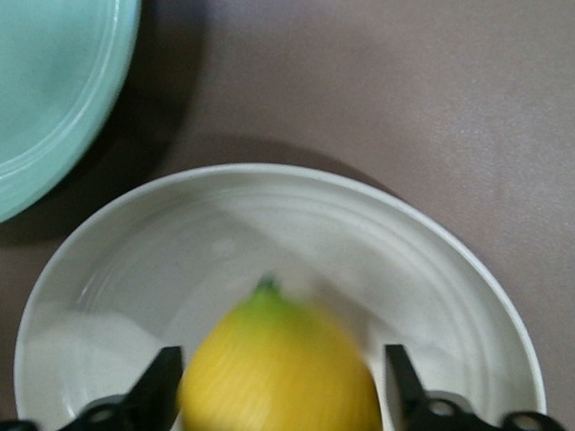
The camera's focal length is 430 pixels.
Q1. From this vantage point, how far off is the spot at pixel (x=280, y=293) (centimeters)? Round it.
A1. 16 cm.

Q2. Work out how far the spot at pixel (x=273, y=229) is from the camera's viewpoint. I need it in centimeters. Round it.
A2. 16 cm.

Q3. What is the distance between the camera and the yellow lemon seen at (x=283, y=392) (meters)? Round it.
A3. 0.13 m.

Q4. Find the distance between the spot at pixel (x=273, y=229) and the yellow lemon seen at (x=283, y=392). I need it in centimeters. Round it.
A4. 6 cm.

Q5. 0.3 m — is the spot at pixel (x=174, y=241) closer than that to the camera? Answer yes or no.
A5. Yes.

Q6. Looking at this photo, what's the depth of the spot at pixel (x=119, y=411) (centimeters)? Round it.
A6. 12 cm.

